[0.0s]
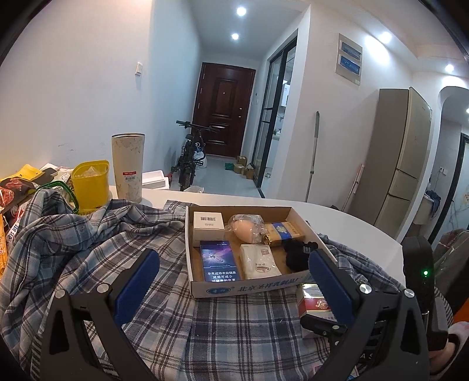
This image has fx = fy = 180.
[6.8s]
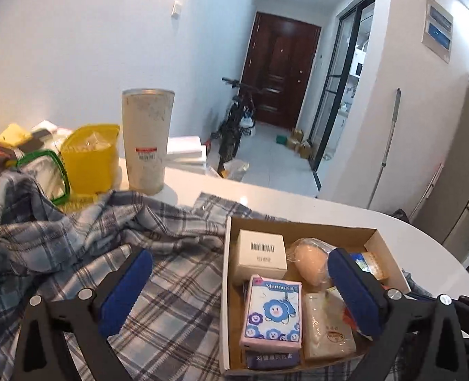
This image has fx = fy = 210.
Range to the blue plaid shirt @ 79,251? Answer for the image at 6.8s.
7.1 inches.
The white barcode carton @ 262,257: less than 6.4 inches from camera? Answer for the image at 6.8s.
Nope.
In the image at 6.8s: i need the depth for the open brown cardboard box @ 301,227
10.7 inches.
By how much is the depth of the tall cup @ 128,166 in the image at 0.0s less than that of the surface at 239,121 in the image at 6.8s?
77.6 inches.
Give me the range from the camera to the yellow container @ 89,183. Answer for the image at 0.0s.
12.2 inches.
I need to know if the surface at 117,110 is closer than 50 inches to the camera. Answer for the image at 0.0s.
Yep.
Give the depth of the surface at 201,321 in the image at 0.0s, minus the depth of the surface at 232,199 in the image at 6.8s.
-7.8 inches.
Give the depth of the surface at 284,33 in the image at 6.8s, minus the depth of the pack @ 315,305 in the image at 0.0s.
110.7 inches.
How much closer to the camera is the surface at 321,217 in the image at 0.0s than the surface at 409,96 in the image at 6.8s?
18.4 inches.
